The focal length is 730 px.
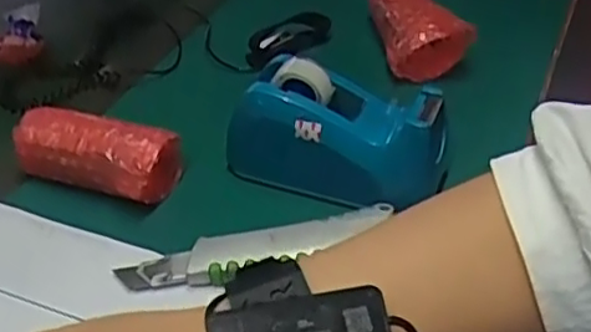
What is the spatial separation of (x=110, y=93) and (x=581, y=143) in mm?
392

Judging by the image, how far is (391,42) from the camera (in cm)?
59.0

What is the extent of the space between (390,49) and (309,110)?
16.3cm

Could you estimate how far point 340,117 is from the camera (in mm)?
457

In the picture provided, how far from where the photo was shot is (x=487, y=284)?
12.42 inches

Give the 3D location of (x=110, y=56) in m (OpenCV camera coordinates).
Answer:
(-0.155, -0.092, 0.621)

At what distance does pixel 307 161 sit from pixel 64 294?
167mm

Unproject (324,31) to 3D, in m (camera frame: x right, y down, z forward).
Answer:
(0.025, -0.119, 0.649)

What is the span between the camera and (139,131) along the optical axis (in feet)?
1.557

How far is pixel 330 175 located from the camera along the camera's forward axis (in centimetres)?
47.4

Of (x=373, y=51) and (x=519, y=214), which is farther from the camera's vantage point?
(x=373, y=51)

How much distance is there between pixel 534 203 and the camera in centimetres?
31.5

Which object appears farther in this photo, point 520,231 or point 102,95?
point 102,95

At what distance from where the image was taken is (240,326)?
0.274 meters

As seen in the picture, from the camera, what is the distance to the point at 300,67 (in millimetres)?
456

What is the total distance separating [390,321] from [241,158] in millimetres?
224

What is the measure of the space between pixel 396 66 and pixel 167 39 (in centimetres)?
20.1

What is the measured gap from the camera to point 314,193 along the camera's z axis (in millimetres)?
487

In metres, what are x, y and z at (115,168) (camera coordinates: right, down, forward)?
(-0.113, 0.002, 0.464)

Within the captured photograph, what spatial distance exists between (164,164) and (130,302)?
9.9 centimetres

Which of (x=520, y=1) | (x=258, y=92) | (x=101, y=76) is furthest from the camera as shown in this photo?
(x=520, y=1)

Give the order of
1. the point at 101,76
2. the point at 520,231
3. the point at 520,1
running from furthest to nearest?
the point at 520,1
the point at 101,76
the point at 520,231

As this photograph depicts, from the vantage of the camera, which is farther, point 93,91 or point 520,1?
point 520,1
